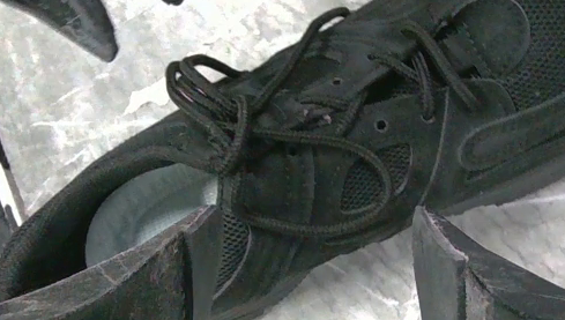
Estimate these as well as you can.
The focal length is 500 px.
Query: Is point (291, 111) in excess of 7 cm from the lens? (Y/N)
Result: Y
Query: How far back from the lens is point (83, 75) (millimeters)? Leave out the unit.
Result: 340
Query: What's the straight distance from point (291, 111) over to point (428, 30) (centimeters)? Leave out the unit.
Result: 5.5
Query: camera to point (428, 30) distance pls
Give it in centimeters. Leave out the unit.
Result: 16.8
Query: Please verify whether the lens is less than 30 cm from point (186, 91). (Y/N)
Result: Y
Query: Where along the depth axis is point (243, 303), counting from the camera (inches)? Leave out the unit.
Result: 7.5
